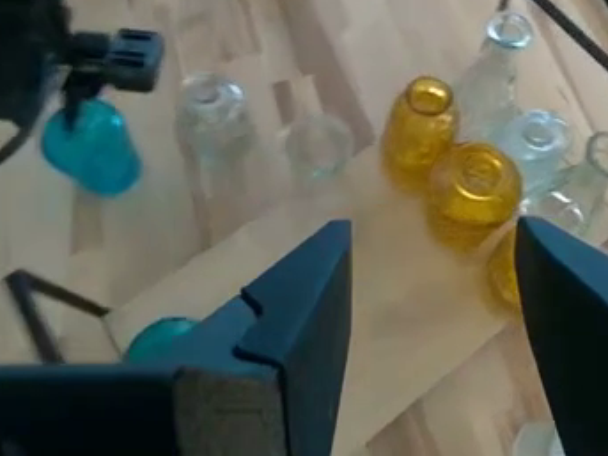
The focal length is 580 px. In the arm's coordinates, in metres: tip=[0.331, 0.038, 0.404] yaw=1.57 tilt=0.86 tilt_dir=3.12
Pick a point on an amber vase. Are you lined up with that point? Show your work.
Amber vase: at (419, 133)
Going straight down, the gripper lands at: (386, 403)
Gap right in the picture: about 0.023 m
Gap up in the picture: about 0.183 m
Picture right, in the arm's axes = (cos(yaw), sin(yaw)) = (cos(1.57), sin(1.57)) = (0.001, 1.000)
Picture up, in the arm's axes = (-sin(yaw), cos(yaw)) = (-1.000, 0.001)
Move = gap right * picture right + gap up * picture up = 0.023 * (0.001, 1.000) + 0.183 * (-1.000, 0.001) = (-0.183, 0.023) m
New position = tip + move = (0.331, 0.038) + (-0.183, 0.023) = (0.148, 0.061) m
Distance to move = sqrt((-0.183)^2 + 0.023^2) = 0.184 m
Lined up (within 0.02 m)? 0.184 >= 0.02, so no
